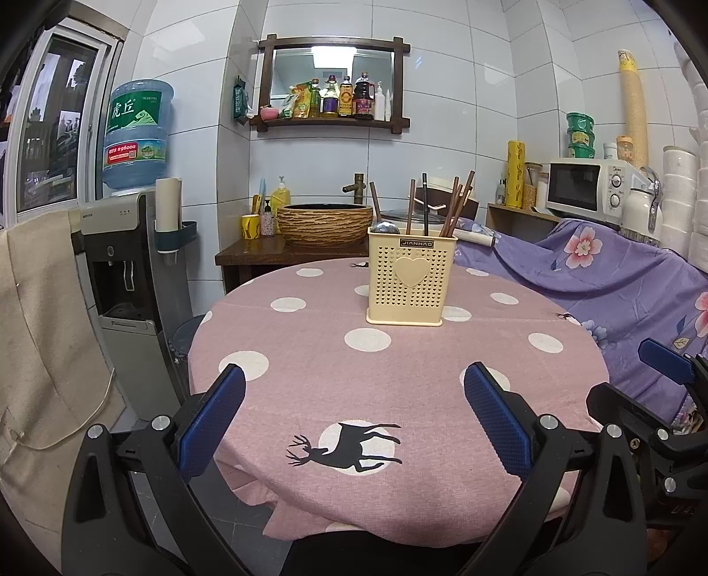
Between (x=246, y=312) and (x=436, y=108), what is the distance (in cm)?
135.8

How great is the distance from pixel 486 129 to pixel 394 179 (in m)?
0.641

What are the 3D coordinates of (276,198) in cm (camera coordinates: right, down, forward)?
(-36.5, -41.2, 119.8)

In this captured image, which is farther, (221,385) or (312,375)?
(312,375)

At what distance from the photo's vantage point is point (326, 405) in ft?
0.916

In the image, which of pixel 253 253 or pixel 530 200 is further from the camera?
pixel 530 200

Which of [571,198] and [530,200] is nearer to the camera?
[571,198]

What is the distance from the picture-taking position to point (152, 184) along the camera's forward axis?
708mm

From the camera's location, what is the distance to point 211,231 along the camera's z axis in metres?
0.911

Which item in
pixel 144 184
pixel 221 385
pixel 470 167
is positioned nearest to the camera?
pixel 221 385

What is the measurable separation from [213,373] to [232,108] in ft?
3.393

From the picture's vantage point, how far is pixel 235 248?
975 millimetres

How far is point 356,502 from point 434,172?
1423 millimetres

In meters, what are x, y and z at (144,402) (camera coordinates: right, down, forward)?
(-0.874, 0.486, 0.809)

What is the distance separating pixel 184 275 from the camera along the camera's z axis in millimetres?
933

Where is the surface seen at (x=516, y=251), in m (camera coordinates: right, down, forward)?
(0.617, -0.133, 0.897)

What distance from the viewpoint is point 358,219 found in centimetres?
96.3

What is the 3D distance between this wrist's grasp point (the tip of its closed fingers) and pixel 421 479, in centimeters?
15.7

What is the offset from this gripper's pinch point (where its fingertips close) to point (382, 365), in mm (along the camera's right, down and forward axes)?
(38, 71, 223)

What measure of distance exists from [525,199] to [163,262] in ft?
5.321

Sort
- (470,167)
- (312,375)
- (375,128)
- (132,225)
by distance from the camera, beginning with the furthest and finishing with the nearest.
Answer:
(470,167), (375,128), (132,225), (312,375)

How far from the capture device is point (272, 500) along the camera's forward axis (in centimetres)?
20.2

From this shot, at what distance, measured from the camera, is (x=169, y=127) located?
73.8cm

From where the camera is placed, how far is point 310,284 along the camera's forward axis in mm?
635

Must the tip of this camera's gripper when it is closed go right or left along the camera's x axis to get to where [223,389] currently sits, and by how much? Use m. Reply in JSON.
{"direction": "left", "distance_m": 0.048}

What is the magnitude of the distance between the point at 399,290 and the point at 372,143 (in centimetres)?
105.6

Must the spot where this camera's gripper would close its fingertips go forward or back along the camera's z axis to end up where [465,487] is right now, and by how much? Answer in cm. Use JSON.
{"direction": "forward", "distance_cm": 4.2}
